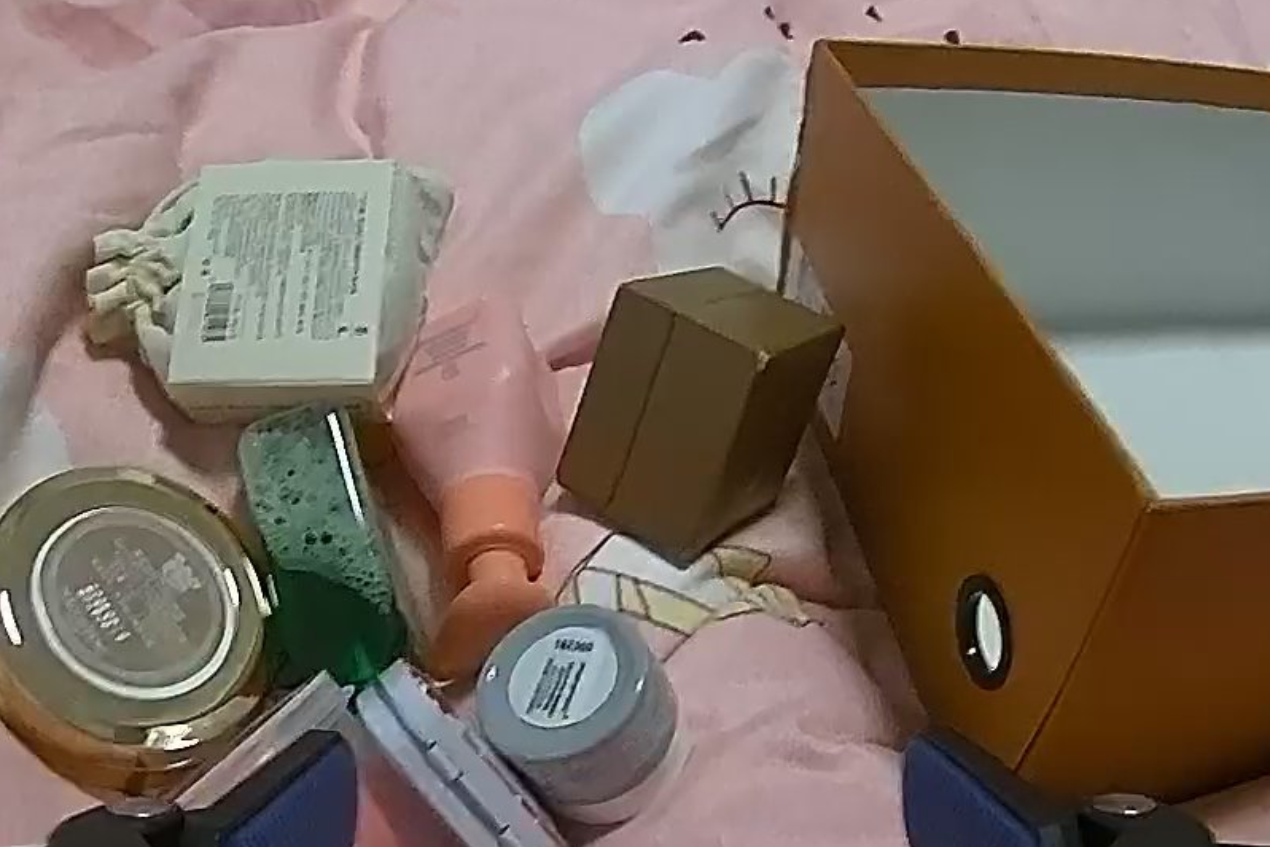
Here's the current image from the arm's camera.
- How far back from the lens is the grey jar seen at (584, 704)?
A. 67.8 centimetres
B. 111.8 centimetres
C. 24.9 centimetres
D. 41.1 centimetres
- C
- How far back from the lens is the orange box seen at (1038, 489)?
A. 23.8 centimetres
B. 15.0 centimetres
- A
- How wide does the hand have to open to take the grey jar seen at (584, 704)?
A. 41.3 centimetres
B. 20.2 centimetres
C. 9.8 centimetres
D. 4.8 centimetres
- D
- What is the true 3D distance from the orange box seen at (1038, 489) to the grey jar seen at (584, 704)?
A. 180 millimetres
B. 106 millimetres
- B
